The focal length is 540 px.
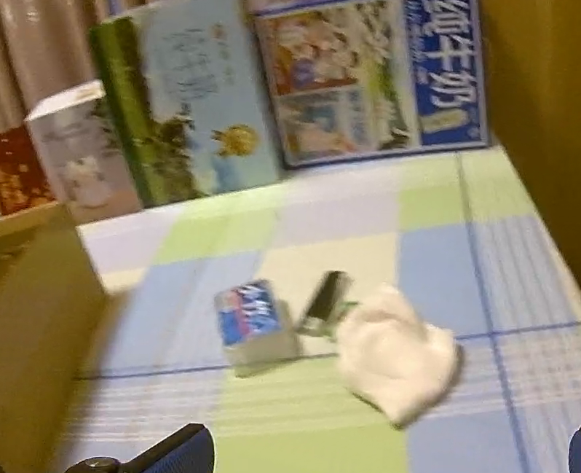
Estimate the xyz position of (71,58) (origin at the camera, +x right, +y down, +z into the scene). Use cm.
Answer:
(-73.9, -59.3, 164.6)

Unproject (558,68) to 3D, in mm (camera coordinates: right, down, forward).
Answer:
(389, -265, 723)

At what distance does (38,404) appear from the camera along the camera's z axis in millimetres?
421

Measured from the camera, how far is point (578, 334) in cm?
38.5

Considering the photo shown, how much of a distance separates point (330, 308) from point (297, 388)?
0.090 metres

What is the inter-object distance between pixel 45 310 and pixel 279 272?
238mm

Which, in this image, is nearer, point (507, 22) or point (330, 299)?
point (330, 299)

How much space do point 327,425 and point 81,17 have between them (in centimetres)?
159.4

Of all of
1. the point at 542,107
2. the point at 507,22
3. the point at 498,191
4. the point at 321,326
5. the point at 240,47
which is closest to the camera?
the point at 321,326

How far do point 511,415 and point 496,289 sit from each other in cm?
14.4

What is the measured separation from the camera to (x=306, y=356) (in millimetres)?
447

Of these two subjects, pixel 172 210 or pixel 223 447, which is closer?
pixel 223 447

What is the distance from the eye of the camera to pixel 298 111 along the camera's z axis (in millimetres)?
725

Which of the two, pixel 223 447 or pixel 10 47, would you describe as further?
pixel 10 47

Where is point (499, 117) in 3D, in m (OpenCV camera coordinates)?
(0.311, -0.187, 0.775)

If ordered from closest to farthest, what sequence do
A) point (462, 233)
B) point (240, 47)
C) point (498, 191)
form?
1. point (462, 233)
2. point (498, 191)
3. point (240, 47)

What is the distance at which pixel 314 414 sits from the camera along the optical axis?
390 mm

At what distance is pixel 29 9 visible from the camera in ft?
5.013

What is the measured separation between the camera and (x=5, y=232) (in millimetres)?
548

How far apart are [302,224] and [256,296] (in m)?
0.177

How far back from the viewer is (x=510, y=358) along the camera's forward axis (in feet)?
1.264

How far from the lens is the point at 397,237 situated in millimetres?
568

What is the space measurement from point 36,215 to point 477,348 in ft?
1.483
